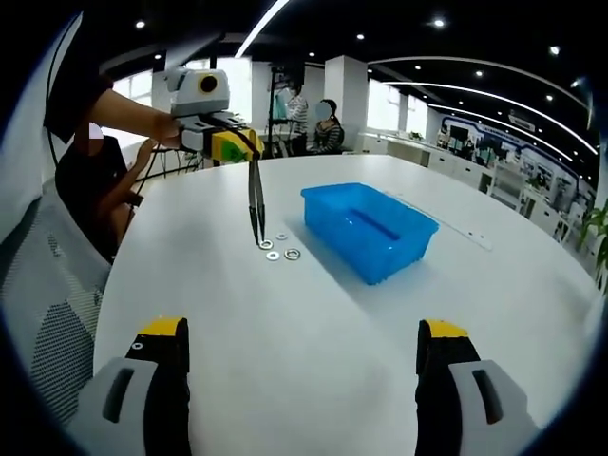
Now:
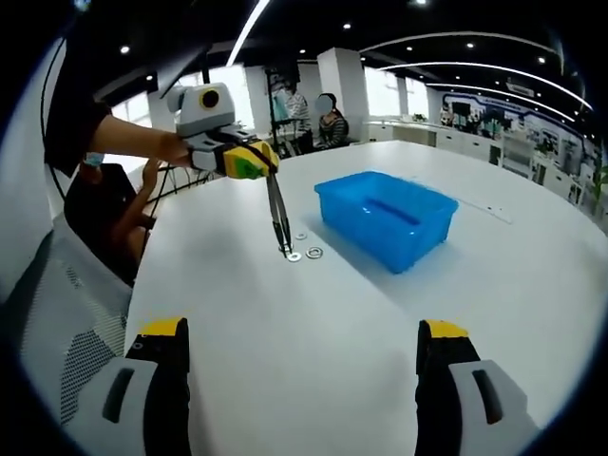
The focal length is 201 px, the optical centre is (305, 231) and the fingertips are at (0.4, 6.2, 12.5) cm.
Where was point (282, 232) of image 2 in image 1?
[256, 219]
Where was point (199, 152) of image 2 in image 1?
[189, 132]
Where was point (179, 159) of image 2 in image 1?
[169, 138]
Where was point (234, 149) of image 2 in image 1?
[222, 132]
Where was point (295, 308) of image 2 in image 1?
[268, 306]
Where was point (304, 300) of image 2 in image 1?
[277, 299]
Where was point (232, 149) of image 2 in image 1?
[220, 132]
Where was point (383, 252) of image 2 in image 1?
[359, 262]
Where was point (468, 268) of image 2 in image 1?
[442, 287]
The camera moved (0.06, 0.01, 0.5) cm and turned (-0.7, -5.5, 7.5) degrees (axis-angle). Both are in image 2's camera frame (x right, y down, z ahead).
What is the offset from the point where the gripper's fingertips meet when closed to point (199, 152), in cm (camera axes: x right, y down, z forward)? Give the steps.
Same point in image 1: (189, 132)
Lens distortion: too large to triangulate
Depth by eye ≈ 17.7 cm
Right of the camera ≈ -10.9 cm
Down from the camera ≈ -8.3 cm
From the fingertips = (right, down, depth) − fingertips = (-10.9, -8.3, 17.7) − (0.4, 6.2, 12.5) = (-11.3, -14.5, 5.2) cm
If I closed now, would that point be between the fingertips? no
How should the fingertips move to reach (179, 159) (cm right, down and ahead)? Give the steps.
Same point in image 1: (169, 138)
Lens distortion: too large to triangulate
Depth by eye ≈ 22.8 cm
Right of the camera ≈ -17.7 cm
Down from the camera ≈ -10.2 cm
From the fingertips = (right, down, depth) − fingertips = (-17.7, -10.2, 22.8) − (0.4, 6.2, 12.5) = (-18.1, -16.4, 10.3) cm
If I closed now, would that point be between the fingertips? no
